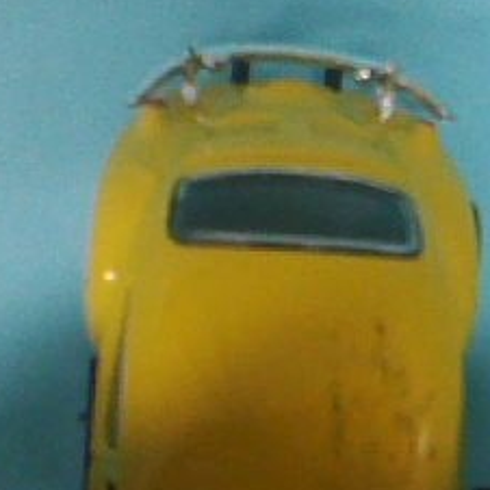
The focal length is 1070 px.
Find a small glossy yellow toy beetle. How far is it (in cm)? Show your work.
Location: (285, 248)
Opposite edges: (90, 464), (458, 476)
Apparent span = √((458 - 90)² + (476 - 464)²) = 368 px
Actual span ≈ 3.7 cm
Distance from the camera = focal length · actual span / apparent span = 1070 · 3.7 / 368 = 10.8 cm
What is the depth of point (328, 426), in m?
0.103
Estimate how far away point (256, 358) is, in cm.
10.3
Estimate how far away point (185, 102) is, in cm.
11.6
